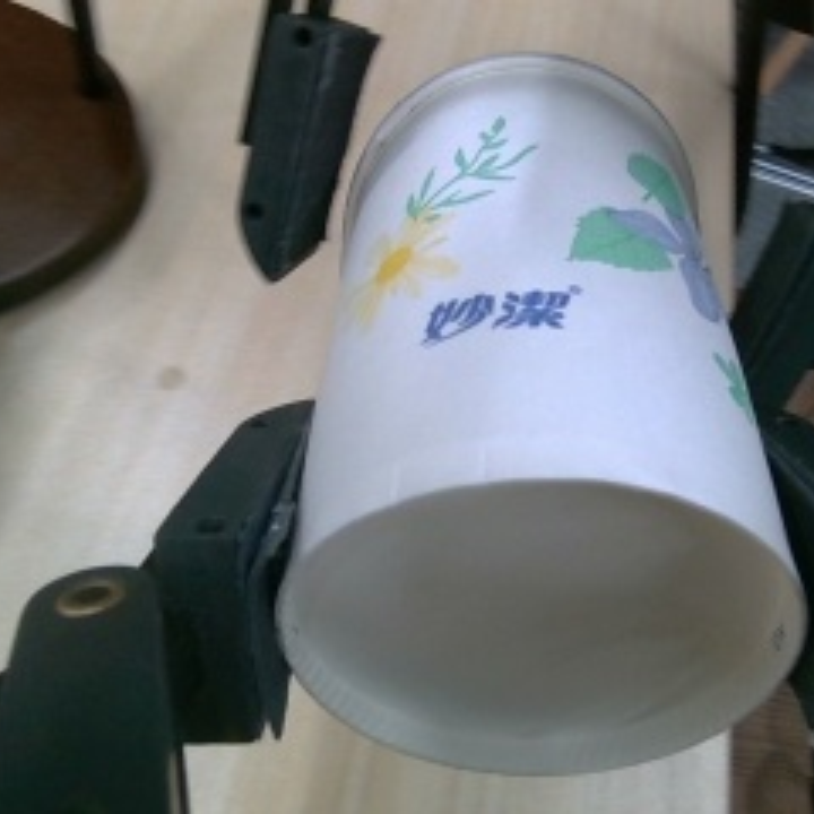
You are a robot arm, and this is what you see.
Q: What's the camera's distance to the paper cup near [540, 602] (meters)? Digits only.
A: 0.069
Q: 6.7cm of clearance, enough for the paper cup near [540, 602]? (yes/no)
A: yes
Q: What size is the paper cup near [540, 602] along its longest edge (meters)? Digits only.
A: 0.089
